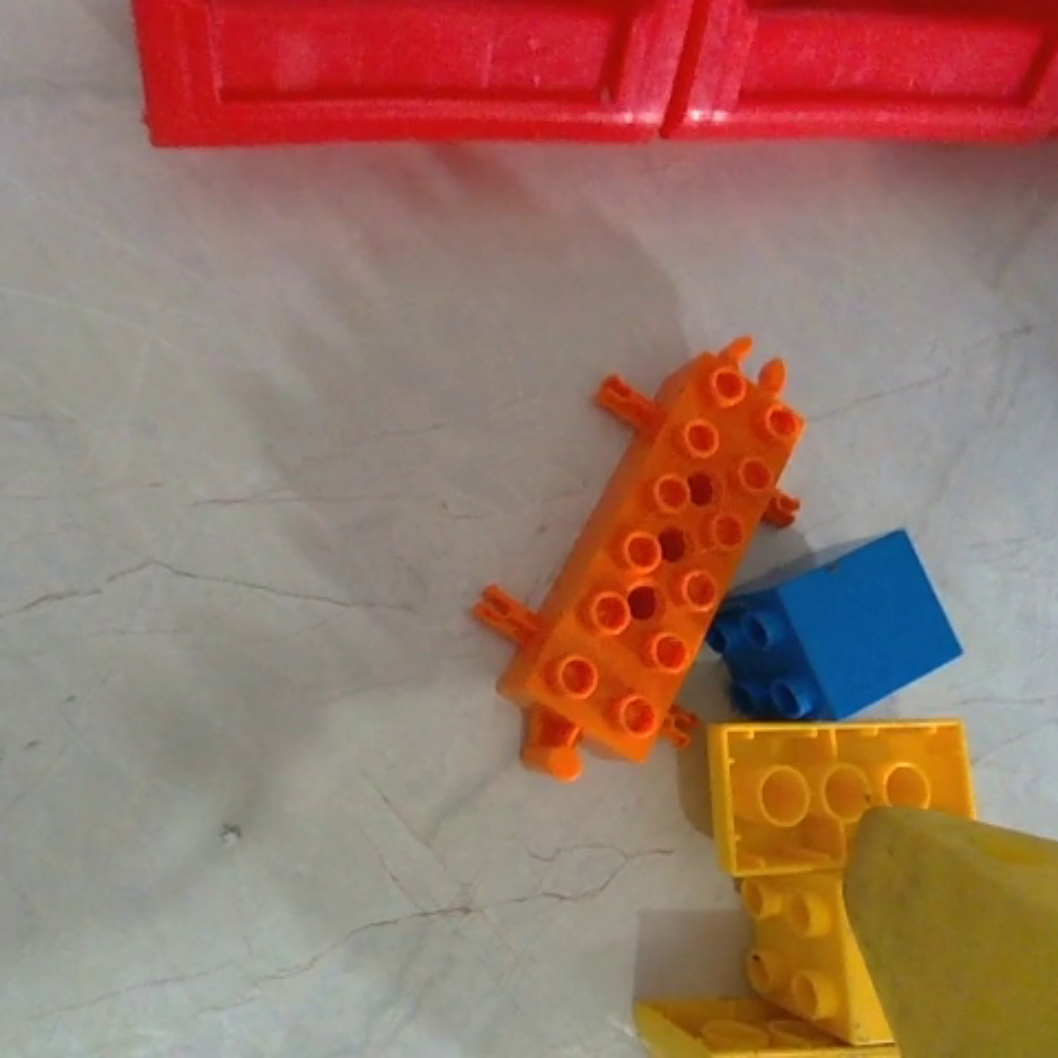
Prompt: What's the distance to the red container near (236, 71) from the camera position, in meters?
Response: 0.176

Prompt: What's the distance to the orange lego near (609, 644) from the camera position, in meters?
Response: 0.190

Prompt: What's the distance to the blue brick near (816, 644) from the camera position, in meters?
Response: 0.187

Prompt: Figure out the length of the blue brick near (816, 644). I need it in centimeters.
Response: 4.9

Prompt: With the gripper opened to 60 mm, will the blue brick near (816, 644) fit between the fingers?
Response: yes

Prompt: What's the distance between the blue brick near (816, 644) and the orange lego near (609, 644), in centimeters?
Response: 4.5

